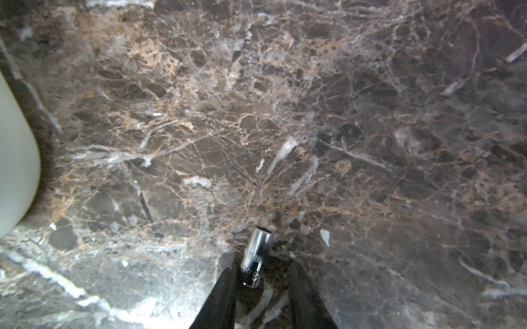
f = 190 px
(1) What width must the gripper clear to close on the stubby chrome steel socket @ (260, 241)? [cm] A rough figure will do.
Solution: Roughly 1 cm.
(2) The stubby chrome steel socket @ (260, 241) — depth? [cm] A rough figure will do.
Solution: Roughly 10 cm.
